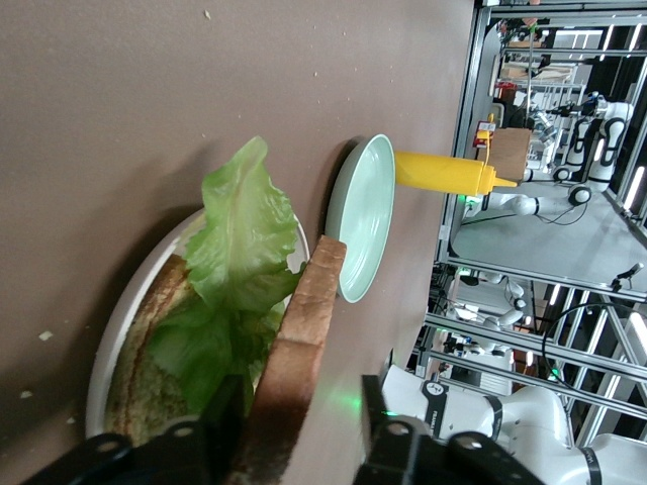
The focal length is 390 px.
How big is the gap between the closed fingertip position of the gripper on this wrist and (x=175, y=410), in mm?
69

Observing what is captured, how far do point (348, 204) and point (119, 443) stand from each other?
0.366m

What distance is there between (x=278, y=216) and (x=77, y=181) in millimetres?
95

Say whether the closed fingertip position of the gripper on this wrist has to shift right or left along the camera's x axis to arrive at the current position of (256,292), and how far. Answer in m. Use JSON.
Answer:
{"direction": "left", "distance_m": 0.028}

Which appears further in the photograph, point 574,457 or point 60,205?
point 574,457

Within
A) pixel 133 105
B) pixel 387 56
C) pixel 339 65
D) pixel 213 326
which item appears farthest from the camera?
pixel 387 56

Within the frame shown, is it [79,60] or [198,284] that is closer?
[79,60]

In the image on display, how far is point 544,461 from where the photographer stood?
76.6 cm

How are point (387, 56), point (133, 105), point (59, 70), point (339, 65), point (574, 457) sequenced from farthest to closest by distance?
1. point (574, 457)
2. point (387, 56)
3. point (339, 65)
4. point (133, 105)
5. point (59, 70)

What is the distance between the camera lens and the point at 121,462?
0.104 meters

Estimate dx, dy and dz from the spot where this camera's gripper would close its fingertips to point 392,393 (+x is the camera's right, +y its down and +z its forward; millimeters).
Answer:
(161, 274, 730)

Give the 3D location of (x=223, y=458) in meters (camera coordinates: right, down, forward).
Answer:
(-0.034, 0.070, 0.129)

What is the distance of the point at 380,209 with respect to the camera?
1.786 ft

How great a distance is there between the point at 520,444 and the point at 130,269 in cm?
89.0

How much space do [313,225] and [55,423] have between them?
0.867ft

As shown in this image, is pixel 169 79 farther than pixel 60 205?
Yes

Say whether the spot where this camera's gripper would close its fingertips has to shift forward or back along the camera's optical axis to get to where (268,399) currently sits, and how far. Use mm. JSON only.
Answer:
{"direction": "back", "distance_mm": 30}

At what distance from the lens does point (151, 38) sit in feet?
0.590

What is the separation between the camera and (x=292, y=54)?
0.963 ft

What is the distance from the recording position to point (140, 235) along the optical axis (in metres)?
0.196

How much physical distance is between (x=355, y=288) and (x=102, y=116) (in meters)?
0.382

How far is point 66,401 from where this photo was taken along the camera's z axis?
174 mm

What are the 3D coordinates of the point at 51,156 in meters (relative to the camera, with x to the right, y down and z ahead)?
(-0.106, -0.035, 0.149)

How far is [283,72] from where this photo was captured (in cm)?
28.8

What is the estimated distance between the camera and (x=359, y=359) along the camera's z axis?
0.680 meters

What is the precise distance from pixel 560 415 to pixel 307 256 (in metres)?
0.823

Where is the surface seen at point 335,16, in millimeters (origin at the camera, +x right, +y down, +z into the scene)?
(7, -206, 348)
